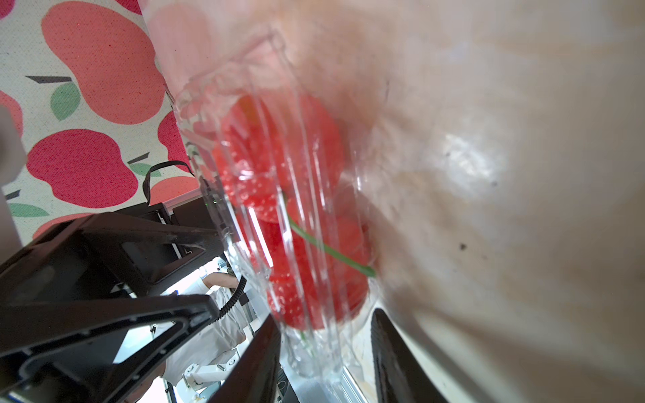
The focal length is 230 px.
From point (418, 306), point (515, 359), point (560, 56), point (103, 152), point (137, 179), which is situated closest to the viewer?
point (560, 56)

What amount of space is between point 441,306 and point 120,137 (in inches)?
24.36

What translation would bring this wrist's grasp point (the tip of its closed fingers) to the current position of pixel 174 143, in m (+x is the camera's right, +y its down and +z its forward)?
(-0.351, -0.170, 0.438)

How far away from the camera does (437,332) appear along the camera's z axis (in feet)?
0.25

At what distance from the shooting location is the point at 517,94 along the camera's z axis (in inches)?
1.54

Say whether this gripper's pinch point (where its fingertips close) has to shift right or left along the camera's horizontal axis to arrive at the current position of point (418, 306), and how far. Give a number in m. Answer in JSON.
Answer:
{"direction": "right", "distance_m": 0.033}

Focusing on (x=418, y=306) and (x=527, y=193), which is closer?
(x=527, y=193)

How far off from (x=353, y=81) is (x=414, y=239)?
4.7 cm

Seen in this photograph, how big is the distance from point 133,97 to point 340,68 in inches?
21.53

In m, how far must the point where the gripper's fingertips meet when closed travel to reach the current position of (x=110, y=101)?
0.56

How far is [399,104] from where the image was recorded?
5.6cm

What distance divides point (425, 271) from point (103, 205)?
70.4 cm

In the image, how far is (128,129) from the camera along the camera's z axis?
1.520 ft

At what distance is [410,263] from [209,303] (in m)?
0.11

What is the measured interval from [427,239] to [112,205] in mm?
706

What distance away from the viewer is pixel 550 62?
35mm

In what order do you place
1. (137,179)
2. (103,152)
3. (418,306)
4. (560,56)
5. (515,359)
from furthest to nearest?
(137,179) → (103,152) → (418,306) → (515,359) → (560,56)

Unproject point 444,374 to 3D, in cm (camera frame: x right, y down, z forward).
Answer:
(4.4, 6.0, 8.2)

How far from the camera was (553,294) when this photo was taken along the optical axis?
46mm

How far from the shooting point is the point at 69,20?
338 millimetres

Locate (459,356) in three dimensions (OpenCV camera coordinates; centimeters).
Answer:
(4.4, 4.8, 7.3)

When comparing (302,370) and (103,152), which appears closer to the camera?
(302,370)

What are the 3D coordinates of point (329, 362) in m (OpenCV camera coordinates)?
(0.003, 0.061, 0.089)

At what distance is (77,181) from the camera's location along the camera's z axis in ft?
1.53

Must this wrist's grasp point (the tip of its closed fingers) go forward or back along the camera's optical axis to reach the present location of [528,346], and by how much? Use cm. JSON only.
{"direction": "back", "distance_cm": 4.1}

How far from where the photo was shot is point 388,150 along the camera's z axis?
6.5 centimetres

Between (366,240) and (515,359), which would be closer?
(515,359)
